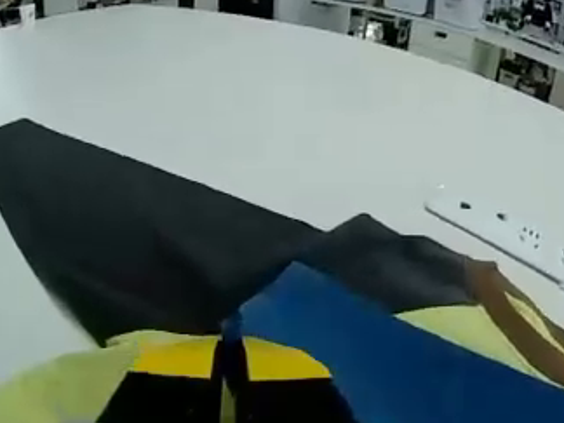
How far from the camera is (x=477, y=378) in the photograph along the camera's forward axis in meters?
0.14

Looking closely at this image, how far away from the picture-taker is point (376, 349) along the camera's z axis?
155mm

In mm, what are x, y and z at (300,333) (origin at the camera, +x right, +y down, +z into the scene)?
(9, 55, 158)

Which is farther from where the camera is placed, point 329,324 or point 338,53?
point 338,53

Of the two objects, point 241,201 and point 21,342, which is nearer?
point 21,342

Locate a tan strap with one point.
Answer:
[542, 347]

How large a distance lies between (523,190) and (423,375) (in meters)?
0.26

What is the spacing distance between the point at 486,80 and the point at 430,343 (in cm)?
71.4

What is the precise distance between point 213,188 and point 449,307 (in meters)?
0.18

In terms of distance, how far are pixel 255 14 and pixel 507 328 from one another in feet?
8.06

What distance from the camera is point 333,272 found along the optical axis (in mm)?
192

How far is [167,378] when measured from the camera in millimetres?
87

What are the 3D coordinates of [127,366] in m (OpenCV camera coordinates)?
(-0.060, 0.066, 0.133)

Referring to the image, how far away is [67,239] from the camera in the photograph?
0.650 ft

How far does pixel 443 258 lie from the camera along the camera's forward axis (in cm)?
20.9

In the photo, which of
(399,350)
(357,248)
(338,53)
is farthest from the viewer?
(338,53)

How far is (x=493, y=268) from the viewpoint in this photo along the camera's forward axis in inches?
7.97

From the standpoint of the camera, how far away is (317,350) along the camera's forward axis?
0.498 feet

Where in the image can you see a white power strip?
(550, 253)

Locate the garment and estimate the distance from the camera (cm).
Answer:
[150, 235], 21.2 cm
